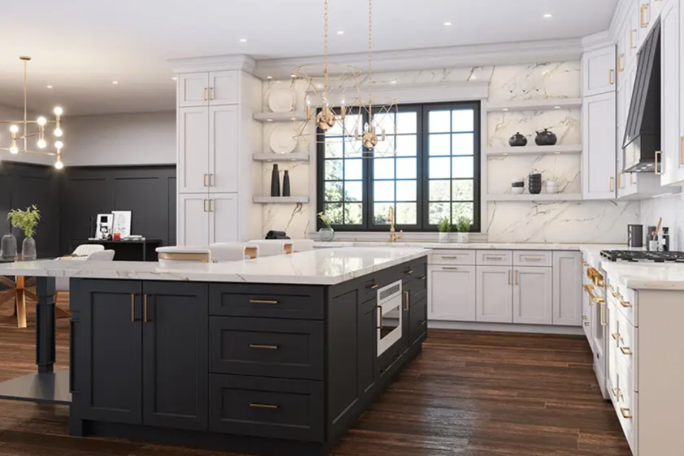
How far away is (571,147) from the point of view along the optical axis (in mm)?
6562

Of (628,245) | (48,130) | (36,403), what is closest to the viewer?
(36,403)

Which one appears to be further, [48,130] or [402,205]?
[48,130]

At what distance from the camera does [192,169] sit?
7.34 m

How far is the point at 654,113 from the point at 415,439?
234cm

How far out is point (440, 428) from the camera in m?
3.49

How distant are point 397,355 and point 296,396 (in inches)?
59.8

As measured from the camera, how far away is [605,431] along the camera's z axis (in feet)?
11.3

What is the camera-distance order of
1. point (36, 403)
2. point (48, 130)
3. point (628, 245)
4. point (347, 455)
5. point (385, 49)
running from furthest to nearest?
1. point (48, 130)
2. point (385, 49)
3. point (628, 245)
4. point (36, 403)
5. point (347, 455)

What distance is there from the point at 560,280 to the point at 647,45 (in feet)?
8.81

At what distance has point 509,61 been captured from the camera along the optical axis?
681cm

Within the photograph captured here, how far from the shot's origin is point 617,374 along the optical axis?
3.30 metres

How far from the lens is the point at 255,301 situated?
10.0 feet

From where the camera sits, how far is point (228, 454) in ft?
10.2

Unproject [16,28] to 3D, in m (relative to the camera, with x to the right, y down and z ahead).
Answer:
(-2.95, -1.80, 6.08)

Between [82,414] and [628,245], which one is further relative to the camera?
[628,245]

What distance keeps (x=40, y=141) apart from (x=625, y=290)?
578 cm

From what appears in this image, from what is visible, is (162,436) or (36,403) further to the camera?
(36,403)

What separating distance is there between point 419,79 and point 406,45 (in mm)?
614

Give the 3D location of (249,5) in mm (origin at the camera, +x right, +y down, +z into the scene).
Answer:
(-754, -1807, 5469)

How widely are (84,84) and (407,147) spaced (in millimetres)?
4134

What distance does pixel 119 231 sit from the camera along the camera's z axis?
10.4 m

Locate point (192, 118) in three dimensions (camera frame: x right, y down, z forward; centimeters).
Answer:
(-162, -119, 730)
